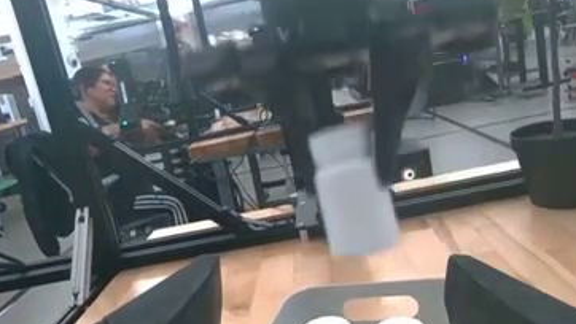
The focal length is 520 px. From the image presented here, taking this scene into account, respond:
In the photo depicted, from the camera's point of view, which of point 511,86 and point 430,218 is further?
point 511,86

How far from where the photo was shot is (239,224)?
785mm

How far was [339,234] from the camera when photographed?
0.299m

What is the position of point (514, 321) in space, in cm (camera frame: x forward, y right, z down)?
(7.7, 3.5, 2.4)

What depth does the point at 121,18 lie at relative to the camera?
4436mm

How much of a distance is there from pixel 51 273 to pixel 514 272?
0.666 meters

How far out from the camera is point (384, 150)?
11.59 inches

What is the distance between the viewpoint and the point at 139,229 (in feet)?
2.922

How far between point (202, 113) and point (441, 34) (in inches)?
80.68

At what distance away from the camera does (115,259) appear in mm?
786

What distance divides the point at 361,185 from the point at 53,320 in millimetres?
524

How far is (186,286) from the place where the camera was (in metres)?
0.088

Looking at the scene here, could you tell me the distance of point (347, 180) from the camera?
0.960 feet

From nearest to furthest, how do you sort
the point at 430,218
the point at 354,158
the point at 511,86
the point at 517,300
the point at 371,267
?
1. the point at 517,300
2. the point at 354,158
3. the point at 371,267
4. the point at 430,218
5. the point at 511,86

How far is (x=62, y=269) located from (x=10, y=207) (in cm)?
445.4

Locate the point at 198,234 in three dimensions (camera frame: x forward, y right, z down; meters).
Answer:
(0.811, -0.141, 0.115)

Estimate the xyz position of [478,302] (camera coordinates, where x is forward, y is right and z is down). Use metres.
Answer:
(0.088, 0.033, 0.025)

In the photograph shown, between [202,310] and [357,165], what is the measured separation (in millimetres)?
213

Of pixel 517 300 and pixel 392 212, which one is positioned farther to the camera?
pixel 392 212

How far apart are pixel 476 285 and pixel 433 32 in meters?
0.228

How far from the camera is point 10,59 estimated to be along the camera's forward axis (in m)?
4.557

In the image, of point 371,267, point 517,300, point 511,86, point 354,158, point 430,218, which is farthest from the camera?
point 511,86
